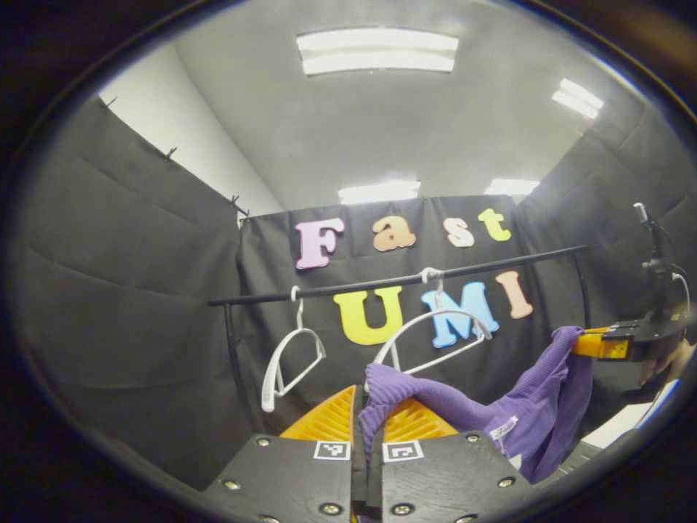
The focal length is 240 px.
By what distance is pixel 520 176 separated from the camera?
7.462 ft

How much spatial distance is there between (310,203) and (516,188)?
295.4 cm

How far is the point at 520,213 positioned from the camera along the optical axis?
1115mm

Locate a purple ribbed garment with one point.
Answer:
[513,407]

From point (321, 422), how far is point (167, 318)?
93.6 cm

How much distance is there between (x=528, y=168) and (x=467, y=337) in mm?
2796

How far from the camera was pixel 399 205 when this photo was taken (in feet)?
4.391

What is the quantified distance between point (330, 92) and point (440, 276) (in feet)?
7.063

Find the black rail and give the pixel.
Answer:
(405, 280)

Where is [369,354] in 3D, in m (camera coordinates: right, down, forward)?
(0.086, 0.442, 0.902)

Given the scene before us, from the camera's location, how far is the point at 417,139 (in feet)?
7.026

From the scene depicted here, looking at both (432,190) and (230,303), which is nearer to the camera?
(230,303)

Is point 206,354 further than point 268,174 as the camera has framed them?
No

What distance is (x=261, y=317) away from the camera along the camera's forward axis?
43.94 inches

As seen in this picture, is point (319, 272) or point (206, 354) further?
point (319, 272)

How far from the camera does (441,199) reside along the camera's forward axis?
4.285ft

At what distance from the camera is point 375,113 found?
6.057ft

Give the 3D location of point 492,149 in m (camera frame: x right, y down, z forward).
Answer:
(1.644, -1.484, 2.012)

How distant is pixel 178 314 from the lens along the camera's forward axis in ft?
2.448
